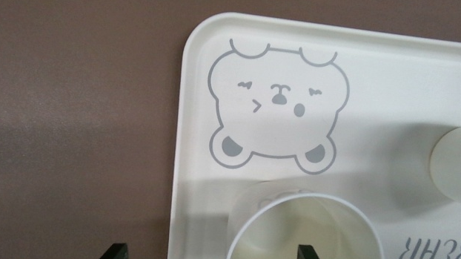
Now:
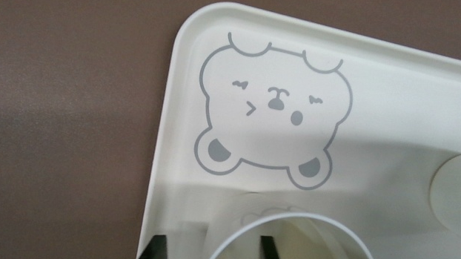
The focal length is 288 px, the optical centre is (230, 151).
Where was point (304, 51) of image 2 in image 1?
[300, 48]
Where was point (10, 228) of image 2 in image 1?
[56, 232]
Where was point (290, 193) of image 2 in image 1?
[299, 178]
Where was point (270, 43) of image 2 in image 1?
[268, 44]
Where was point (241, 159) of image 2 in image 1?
[252, 152]
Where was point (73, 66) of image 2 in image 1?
[95, 84]
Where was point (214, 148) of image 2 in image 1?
[227, 145]
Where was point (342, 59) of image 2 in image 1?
[336, 52]
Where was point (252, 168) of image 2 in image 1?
[263, 159]
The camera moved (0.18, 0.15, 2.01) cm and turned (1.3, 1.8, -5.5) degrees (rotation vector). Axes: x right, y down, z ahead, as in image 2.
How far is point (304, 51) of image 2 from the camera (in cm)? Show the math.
In image 1: (300, 48)
Lens distortion: small
Without the rotation = (300, 48) rotated by (-1.3, -1.8, 5.5) degrees = (299, 63)
Shift in y = 63 - 51 = 12 px
Pixels from centre = 63 - 151 = -88 px
Depth = (focal length * move down - pixels from centre * move ahead) / shift = (288 * 0.15 - (-88) * 2.01) / 12 = (43.2 - (-176.88)) / 12 = 220.08 / 12 = 18.3 cm
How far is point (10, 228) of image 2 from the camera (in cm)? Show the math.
In image 1: (56, 232)
Lens distortion: small
Without the rotation = (56, 232) rotated by (-1.3, -1.8, 5.5) degrees = (35, 223)
Shift in x = 35 - 10 = 25 px
Pixels from centre = 35 - 230 = -195 px
Depth = (focal length * move right - pixels from centre * move ahead) / shift = (288 * 0.18 - (-195) * 2.01) / 25 = (51.84 - (-391.95)) / 25 = 443.79 / 25 = 17.8 cm
